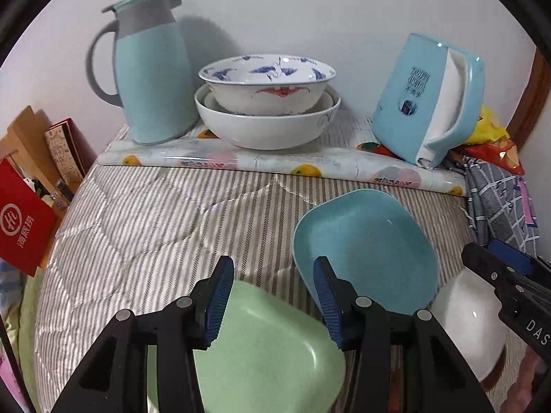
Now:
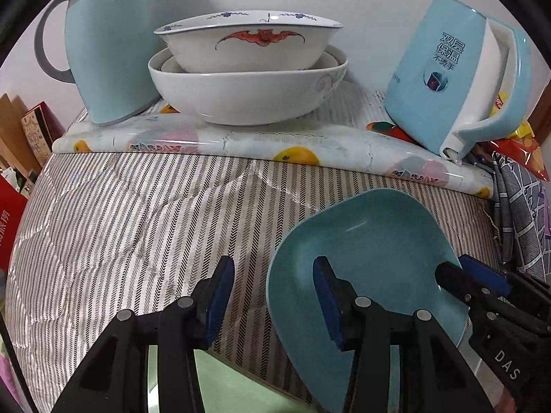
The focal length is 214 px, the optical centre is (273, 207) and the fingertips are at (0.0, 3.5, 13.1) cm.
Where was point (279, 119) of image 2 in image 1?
[292, 146]
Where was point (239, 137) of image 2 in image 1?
[265, 158]
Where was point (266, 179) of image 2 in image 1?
[285, 187]
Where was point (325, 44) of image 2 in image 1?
[325, 86]
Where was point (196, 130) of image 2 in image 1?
[234, 153]
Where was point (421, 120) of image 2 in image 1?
[399, 139]
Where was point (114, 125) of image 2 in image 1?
[159, 144]
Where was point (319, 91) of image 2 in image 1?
[320, 126]
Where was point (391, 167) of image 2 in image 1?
[373, 175]
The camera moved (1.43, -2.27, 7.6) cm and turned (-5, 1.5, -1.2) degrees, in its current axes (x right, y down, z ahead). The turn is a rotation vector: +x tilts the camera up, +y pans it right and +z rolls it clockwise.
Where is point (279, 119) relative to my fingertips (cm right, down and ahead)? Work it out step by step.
In image 1: (292, 146)
Lens distortion: too large to triangulate
Depth ≈ 16.3 cm
Right of the camera ≈ 0.5 cm
Down from the camera ≈ -7.1 cm
Offset = (right, down, depth) - fingertips = (0.5, -7.1, 16.3) - (0.0, 3.5, 13.1) = (0.5, -10.6, 3.2) cm
If I closed now, would that point be between the fingertips? no
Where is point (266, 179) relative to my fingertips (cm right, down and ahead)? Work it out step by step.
In image 1: (285, 187)
Lens distortion: small
Without the rotation = (285, 187) rotated by (5, -1.5, 1.2) degrees = (280, 168)
Disparity in x = 280 - 266 = 14 px
Pixels from centre = 280 - 273 = 7 px
Depth = (focal length × move right - pixels from centre × move ahead) / disparity = (214 × 1.43 - 7 × 7.6) / 14 = (306.02 - 53.2) / 14 = 252.82 / 14 = 18.1 cm
Right of the camera = (x - centre x) × depth / focal length = (266 - 273) × 18.1 / 214 = -0.6 cm
Down from the camera = (y - centre y) × depth / focal length = (179 - 207) × 18.1 / 214 = -2.4 cm
Offset = (right, down, depth) - fingertips = (-0.6, -2.4, 18.1) - (0.0, 3.5, 13.1) = (-0.6, -5.9, 5.0) cm
If I closed now, would that point be between the fingertips? no
